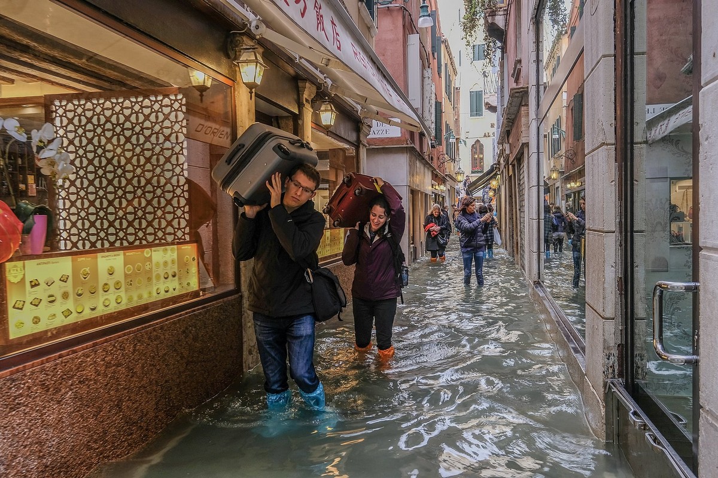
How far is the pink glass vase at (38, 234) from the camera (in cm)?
316.2
